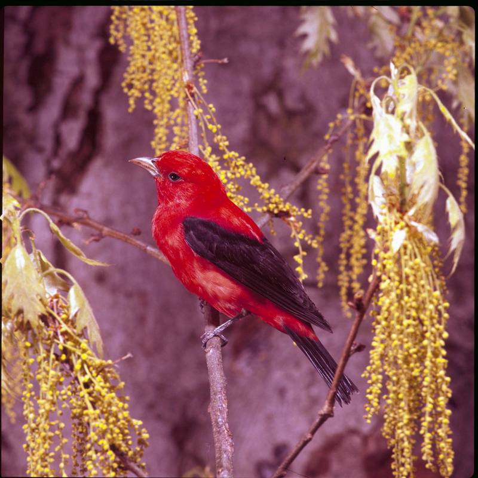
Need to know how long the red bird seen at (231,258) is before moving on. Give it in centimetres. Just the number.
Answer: 16.2
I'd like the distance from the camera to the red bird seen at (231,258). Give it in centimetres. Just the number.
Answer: 49.3
